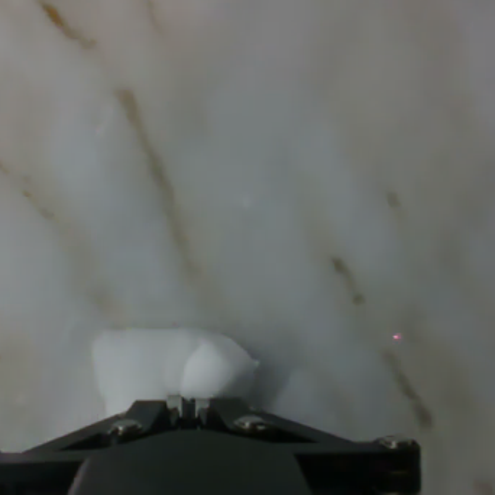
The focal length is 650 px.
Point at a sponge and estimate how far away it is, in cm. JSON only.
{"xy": [171, 365], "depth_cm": 24.8}
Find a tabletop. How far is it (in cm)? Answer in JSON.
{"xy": [313, 146], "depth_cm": 26.6}
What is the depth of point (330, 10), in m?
0.26
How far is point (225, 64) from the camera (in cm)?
26.5
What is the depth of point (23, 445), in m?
0.28
